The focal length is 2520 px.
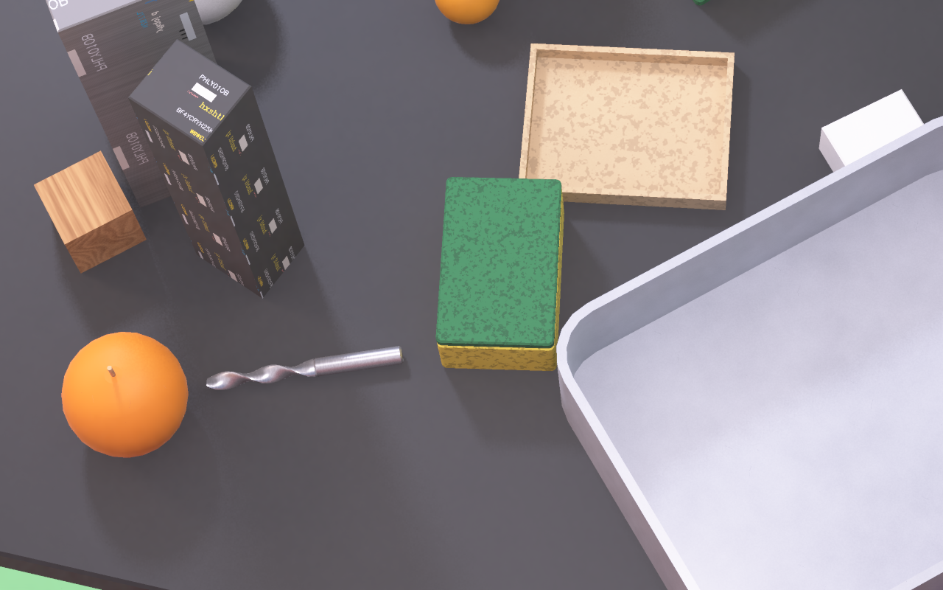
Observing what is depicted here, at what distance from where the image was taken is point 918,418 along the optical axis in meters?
1.332

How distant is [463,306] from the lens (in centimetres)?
133.4

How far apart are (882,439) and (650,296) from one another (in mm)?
144

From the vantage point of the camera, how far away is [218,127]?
1211 millimetres

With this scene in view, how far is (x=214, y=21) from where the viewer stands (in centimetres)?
143.3

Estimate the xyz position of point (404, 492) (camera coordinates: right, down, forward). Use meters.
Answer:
(-0.036, 0.105, 1.340)

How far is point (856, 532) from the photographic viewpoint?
131.1cm

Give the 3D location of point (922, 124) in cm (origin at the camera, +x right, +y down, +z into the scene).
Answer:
(24.5, -9.3, 136.9)

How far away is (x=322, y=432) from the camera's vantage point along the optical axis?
135.6cm

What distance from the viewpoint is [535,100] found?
1.419 m

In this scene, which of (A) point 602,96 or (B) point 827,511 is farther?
(A) point 602,96

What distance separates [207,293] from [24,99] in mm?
166

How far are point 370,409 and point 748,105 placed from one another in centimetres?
27.4

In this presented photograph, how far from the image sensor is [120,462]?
1358 millimetres

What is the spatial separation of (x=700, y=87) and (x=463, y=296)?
0.194m

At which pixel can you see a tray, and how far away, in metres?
[629, 125], 1.409 metres
